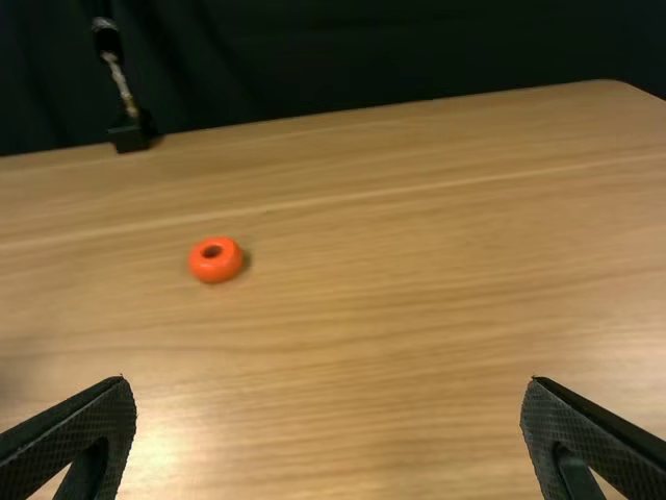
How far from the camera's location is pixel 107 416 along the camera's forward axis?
0.085m

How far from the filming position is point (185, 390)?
0.255 metres

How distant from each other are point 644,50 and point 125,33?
2.683 feet

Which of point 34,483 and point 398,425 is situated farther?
point 398,425

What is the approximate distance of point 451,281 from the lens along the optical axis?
304mm

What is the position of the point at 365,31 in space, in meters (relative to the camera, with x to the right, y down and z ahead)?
(0.060, -0.340, 0.620)

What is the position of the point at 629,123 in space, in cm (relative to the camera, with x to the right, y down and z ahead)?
(35.8, -15.2, 47.3)

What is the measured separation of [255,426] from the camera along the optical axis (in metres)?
0.232

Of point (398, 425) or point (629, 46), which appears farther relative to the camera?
point (629, 46)

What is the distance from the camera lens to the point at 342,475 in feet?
0.678

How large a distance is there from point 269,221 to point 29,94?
54.2cm

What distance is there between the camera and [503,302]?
0.931ft

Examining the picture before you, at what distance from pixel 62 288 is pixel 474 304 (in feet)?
1.108

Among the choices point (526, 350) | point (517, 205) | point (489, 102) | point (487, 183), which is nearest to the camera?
point (526, 350)

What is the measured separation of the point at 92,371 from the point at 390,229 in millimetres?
256

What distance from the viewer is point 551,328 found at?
26.2cm

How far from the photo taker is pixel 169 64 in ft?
2.115

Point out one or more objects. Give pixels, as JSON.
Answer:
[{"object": "orange ring", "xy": [215, 259]}]
